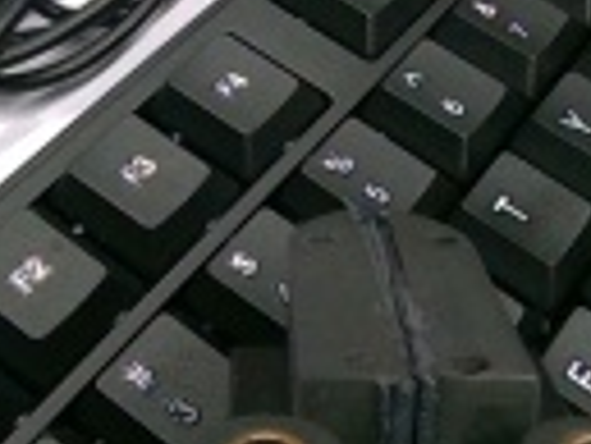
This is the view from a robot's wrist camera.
The camera is separated from the spot at pixel (213, 112) by 0.13 m.
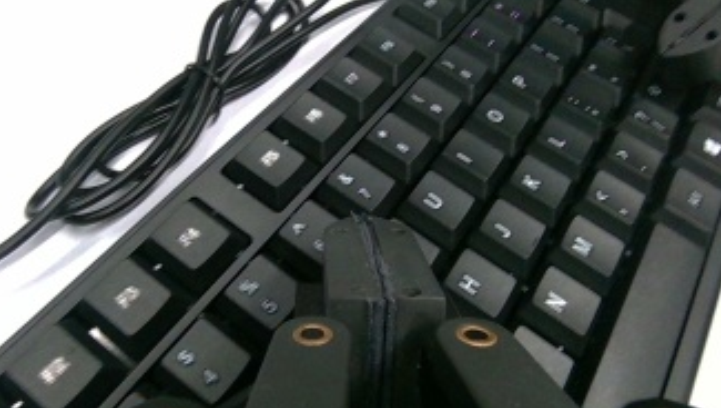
The camera is separated from the keys located at (440, 202) by 0.13 m.
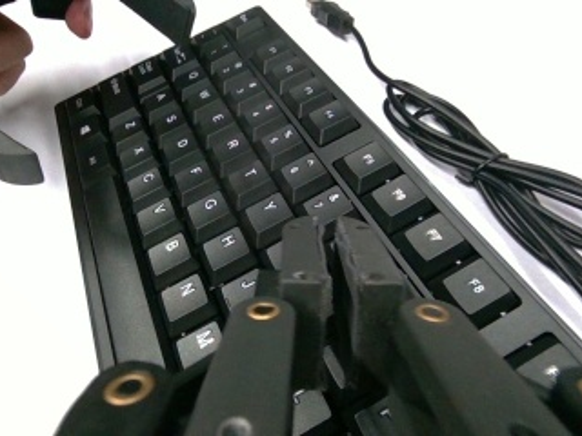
The camera is separated from the keyboard located at (200, 171) by 0.16 m.
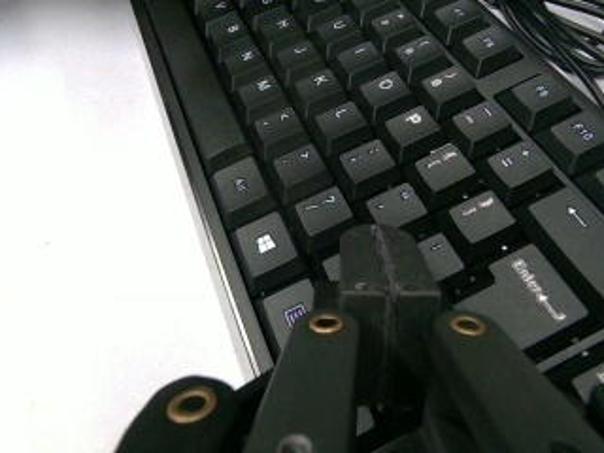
The camera is separated from the Enter key located at (538, 287) by 0.10 m.
